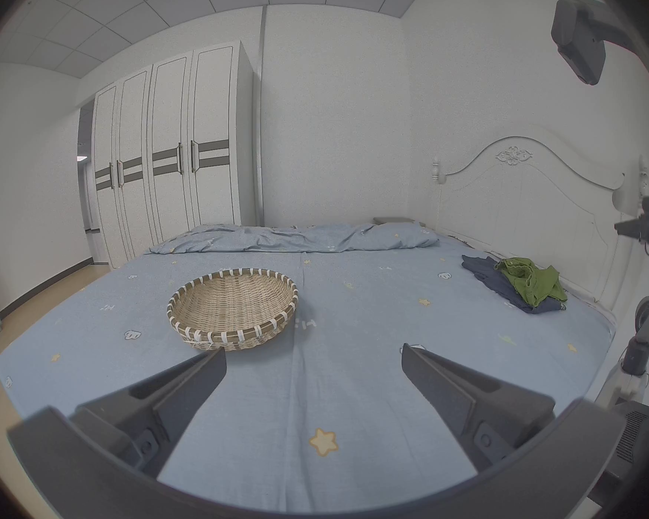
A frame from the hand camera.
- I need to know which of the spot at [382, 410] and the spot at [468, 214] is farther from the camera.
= spot at [468, 214]
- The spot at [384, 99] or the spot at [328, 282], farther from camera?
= spot at [384, 99]
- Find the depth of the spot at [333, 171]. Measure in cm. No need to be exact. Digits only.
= 177
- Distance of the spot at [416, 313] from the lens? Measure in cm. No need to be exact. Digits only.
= 45
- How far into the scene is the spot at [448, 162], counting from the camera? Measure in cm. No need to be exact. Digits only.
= 121
